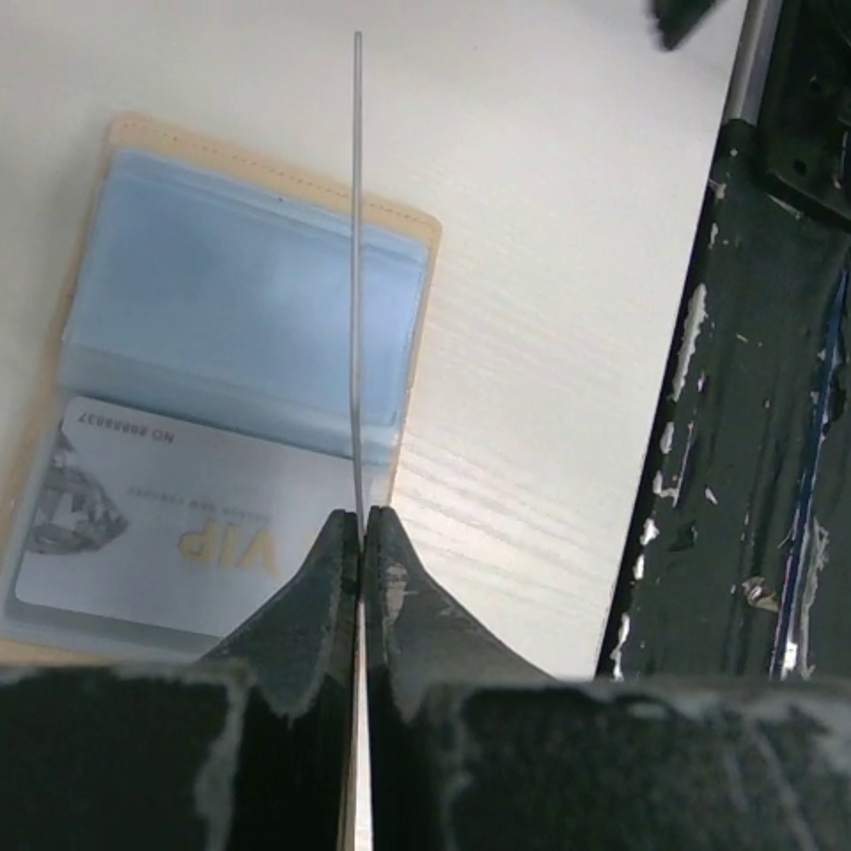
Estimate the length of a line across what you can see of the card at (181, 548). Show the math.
Real span ≈ 5.3 cm
Edges: (163, 626), (210, 428)
Span in the image = √((210 - 163)² + (626 - 428)²) = 204 px
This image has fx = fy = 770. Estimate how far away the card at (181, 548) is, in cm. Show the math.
Distance = focal length · real span / span in the image = 770 · 5.3 / 204 = 20.0 cm
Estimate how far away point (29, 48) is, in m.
0.223
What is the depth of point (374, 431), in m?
0.225
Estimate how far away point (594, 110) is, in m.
0.280
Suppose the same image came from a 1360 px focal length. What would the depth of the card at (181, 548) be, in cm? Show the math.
Distance = focal length · real span / span in the image = 1360 · 5.3 / 204 = 35.3 cm
